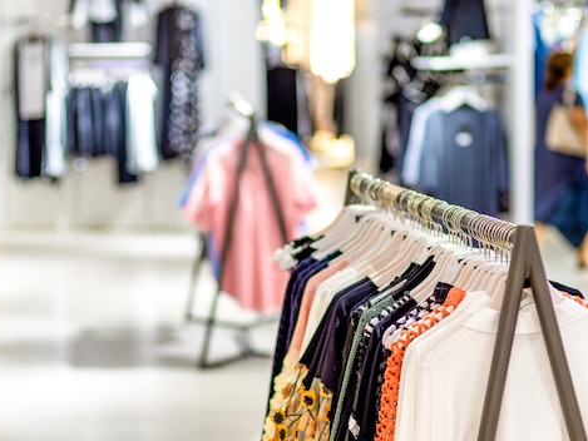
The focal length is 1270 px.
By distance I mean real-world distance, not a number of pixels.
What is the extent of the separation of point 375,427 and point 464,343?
314mm

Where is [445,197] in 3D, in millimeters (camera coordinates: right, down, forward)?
(987, -151, 8276)

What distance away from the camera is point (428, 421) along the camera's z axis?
7.51ft

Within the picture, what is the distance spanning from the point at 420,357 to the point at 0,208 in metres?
9.83

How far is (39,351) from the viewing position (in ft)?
21.1

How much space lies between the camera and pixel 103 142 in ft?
36.9

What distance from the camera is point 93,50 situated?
36.9 feet

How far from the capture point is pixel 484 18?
27.3 ft

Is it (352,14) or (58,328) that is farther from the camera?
(352,14)

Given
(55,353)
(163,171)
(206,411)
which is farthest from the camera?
(163,171)

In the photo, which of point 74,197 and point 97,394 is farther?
point 74,197

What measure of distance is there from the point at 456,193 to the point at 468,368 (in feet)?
19.6

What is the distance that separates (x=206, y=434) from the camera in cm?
487

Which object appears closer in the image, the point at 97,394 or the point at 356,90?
the point at 97,394

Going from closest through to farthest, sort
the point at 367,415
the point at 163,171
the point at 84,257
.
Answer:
the point at 367,415
the point at 84,257
the point at 163,171

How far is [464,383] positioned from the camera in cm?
232

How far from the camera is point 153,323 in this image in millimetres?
7118

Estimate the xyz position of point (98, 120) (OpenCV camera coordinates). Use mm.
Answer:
(-1724, -879, 11228)

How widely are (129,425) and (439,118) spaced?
387 centimetres

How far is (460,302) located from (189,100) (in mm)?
8872

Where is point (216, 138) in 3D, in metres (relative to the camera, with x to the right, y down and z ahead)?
(-0.38, -0.40, 6.15)

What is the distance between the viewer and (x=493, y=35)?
342 inches

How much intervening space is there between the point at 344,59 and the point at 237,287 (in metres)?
14.9
